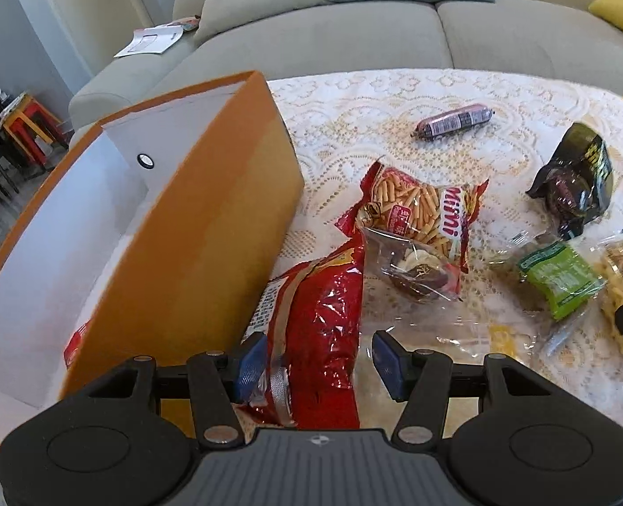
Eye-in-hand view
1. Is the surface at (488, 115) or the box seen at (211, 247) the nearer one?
The box seen at (211, 247)
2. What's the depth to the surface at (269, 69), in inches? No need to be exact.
20 inches
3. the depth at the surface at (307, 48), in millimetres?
524 millimetres
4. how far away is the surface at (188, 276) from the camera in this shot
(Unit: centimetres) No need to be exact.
16 centimetres
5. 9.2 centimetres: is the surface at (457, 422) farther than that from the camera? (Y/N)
Y
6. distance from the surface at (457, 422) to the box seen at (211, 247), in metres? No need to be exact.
0.16 metres
